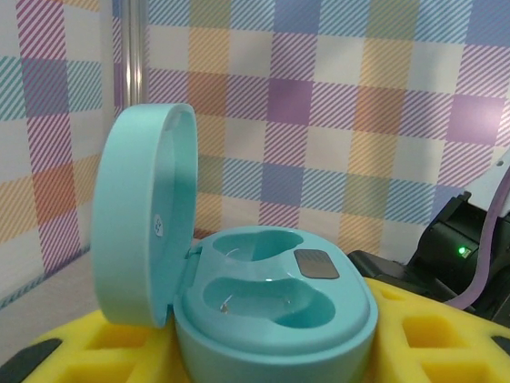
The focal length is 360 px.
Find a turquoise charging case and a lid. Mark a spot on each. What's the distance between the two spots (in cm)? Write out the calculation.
Turquoise charging case: at (269, 303), depth ≈ 8.3 cm
Lid: at (145, 189), depth ≈ 6.4 cm
Gap across the image ≈ 3.5 cm
Depth gap = 8.3 - 6.4 = 1.9 cm
Distance = √(gap across the image² + depth gap²) = √(3.5² + 1.9²) = 4.0 cm
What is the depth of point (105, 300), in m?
0.06
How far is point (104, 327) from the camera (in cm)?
7.1
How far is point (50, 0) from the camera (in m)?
0.55
